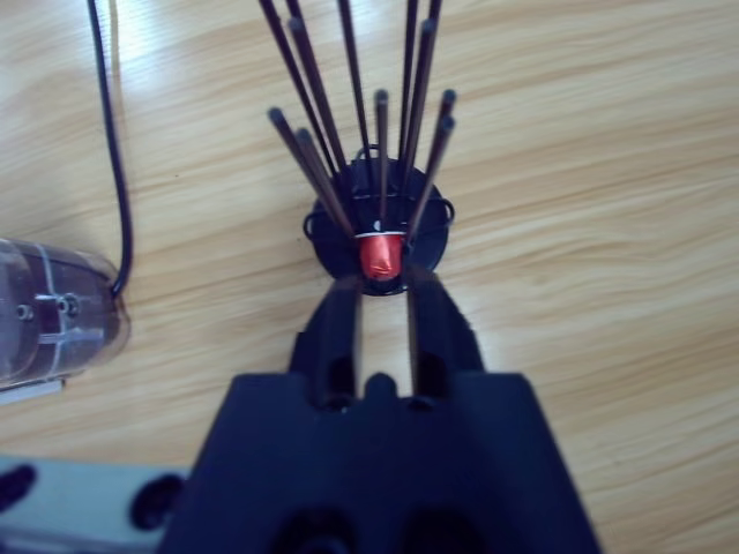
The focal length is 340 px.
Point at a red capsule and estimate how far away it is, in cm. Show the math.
Pixel: (381, 251)
Endpoints: (360, 257), (401, 257)
Size in the image = 401 − 360 = 41 px
Real size ≈ 2.7 cm
Depth = focal length × real size / size in the image = 340 × 2.7 / 41 = 22.4 cm
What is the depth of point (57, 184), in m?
0.285
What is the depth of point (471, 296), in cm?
27.9
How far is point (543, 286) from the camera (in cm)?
27.9
